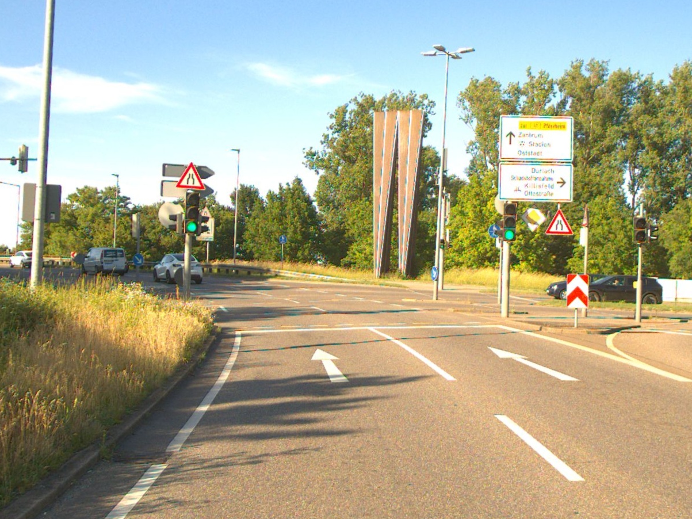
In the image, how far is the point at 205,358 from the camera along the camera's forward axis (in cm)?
1567

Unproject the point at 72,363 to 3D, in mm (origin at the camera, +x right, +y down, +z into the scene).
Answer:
(-3012, 1097, 10293)

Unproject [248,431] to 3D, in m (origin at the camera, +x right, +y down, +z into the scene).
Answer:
(-0.94, 1.59, 9.01)

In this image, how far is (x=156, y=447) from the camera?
8.12 m

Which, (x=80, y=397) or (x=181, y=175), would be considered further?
(x=181, y=175)

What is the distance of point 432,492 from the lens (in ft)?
21.1

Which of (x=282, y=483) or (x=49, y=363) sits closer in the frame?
(x=282, y=483)

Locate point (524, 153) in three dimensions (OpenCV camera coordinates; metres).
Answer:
(5.40, -3.05, 28.00)

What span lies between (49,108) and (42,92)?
26 cm

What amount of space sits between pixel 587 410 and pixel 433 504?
456 centimetres

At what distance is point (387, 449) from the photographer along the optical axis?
26.2ft

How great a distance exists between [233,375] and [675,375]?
21.2 ft

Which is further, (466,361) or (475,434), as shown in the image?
(466,361)

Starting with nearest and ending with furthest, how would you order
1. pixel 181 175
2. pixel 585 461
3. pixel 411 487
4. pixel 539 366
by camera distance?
pixel 411 487
pixel 585 461
pixel 539 366
pixel 181 175

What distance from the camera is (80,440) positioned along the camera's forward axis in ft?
24.8

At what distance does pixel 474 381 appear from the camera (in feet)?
41.2

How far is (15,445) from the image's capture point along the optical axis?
678 centimetres

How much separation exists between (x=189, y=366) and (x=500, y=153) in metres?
16.0

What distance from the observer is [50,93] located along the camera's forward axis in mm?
15256

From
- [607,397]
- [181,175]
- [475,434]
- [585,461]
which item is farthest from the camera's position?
[181,175]

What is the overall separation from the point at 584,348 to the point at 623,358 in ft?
5.40

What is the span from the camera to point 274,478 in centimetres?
706

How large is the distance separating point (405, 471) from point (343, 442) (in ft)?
4.30
